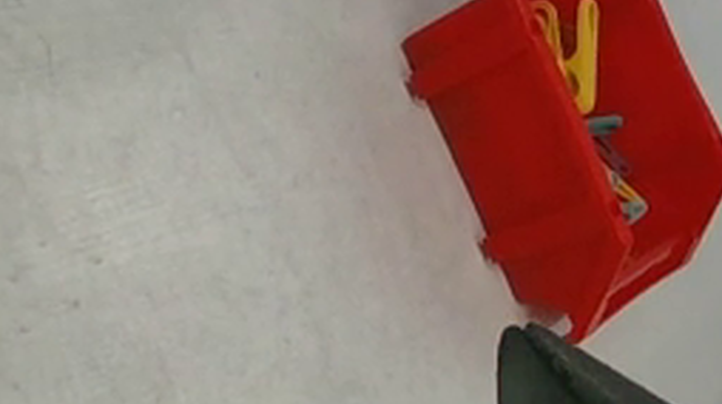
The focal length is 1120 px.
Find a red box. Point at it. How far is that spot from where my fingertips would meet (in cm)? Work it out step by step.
Where the fingertips would meet: pixel (203, 343), depth ~ 14.9 cm
Red box: pixel (572, 260), depth ~ 52.2 cm
Ahead = object depth - fingertip depth = 52.2 - 14.9 = 37.3 cm
Right of the fingertips ~ 16.0 cm
Down from the fingertips ~ 0.4 cm
Straight-line distance = sqrt(ahead**2 + right**2 + down**2) = sqrt(37.3**2 + 16.0**2 + 0.4**2) = 40.6 cm
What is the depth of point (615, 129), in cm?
59.8
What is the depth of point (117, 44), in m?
0.460
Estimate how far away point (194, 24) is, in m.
0.487
